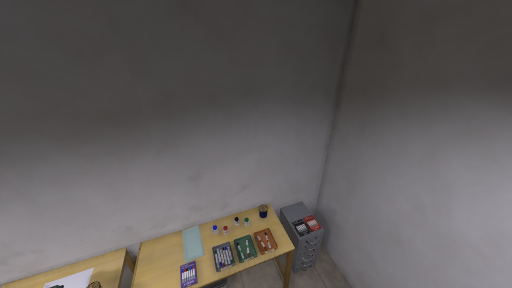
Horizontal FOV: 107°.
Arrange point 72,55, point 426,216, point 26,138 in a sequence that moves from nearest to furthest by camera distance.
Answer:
point 72,55
point 26,138
point 426,216

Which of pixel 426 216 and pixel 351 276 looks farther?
pixel 351 276

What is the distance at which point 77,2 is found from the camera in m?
0.863

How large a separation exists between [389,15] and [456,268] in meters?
1.503

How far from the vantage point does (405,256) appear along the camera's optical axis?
134.2cm

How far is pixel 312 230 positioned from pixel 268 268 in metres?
0.767

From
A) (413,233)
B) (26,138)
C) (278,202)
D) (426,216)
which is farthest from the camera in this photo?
(278,202)

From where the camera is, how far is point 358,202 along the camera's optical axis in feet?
5.460

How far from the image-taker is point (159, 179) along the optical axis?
1.426 m

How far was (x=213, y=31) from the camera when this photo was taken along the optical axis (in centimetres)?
110.0

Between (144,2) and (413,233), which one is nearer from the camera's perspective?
(144,2)

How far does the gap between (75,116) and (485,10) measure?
2.018 metres

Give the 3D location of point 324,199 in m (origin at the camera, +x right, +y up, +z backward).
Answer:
(0.772, -0.625, -2.142)

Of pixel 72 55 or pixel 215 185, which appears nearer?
pixel 72 55

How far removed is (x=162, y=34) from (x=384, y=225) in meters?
1.970

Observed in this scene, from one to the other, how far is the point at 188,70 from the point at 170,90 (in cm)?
16.5

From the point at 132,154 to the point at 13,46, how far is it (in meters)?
0.709

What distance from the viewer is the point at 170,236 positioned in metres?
1.690

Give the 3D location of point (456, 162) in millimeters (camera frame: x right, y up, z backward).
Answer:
(1027, -95, -973)

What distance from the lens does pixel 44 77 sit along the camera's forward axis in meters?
0.942

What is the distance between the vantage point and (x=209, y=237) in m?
1.675

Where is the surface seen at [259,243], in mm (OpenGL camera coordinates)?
(30, -846, -1616)

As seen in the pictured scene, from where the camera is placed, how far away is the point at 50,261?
1.430 m
